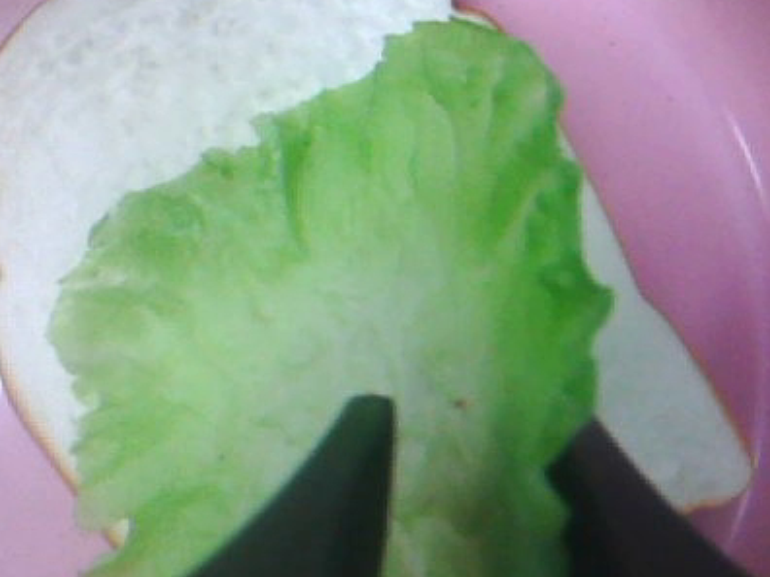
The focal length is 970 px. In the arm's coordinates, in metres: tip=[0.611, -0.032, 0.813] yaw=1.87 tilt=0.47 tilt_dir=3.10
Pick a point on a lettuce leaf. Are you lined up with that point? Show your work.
Lettuce leaf: pixel (382, 249)
Spot straight below the gripper: (468, 467)
Gap right in the image ~ -0.012 m
Gap up in the image ~ 0.027 m
Image right, in the arm's axes = (cos(yaw), sin(yaw)) = (cos(1.87), sin(1.87)) = (-0.295, 0.956)
Image up, in the arm's axes = (-sin(yaw), cos(yaw)) = (-0.956, -0.295)
Move = gap right * image right + gap up * image up = -0.012 * (-0.295, 0.956) + 0.027 * (-0.956, -0.295) = (-0.022, -0.019) m
Target = tip + move = (0.611, -0.032) + (-0.022, -0.019) = (0.589, -0.051) m
Length of the move = sqrt((-0.022)**2 + (-0.019)**2) = 0.029 m
Lined up (within 0.02 m)? 0.029 >= 0.02, so no
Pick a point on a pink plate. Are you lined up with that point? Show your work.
Pink plate: pixel (724, 129)
Spot straight below the gripper: (468, 467)
Gap right in the image ~ 0.058 m
Gap up in the image ~ 0.052 m
Image right, in the arm's axes = (cos(yaw), sin(yaw)) = (cos(1.87), sin(1.87)) = (-0.295, 0.956)
Image up, in the arm's axes = (-sin(yaw), cos(yaw)) = (-0.956, -0.295)
Move = gap right * image right + gap up * image up = 0.058 * (-0.295, 0.956) + 0.052 * (-0.956, -0.295) = (-0.067, 0.040) m
Target = tip + move = (0.611, -0.032) + (-0.067, 0.040) = (0.544, 0.008) m
Length of the move = sqrt((-0.067)**2 + 0.040**2) = 0.078 m
Lined up (within 0.02 m)? 0.078 >= 0.02, so no
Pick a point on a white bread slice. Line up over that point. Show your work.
White bread slice: pixel (261, 6)
Spot straight below the gripper: (468, 467)
Gap right in the image ~ -0.027 m
Gap up in the image ~ 0.069 m
Image right, in the arm's axes = (cos(yaw), sin(yaw)) = (cos(1.87), sin(1.87)) = (-0.295, 0.956)
Image up, in the arm's axes = (-sin(yaw), cos(yaw)) = (-0.956, -0.295)
Move = gap right * image right + gap up * image up = -0.027 * (-0.295, 0.956) + 0.069 * (-0.956, -0.295) = (-0.058, -0.046) m
Target = tip + move = (0.611, -0.032) + (-0.058, -0.046) = (0.553, -0.078) m
Length of the move = sqrt((-0.058)**2 + (-0.046)**2) = 0.074 m
Lined up before the move (within 0.02 m)? 0.074 >= 0.02, so no
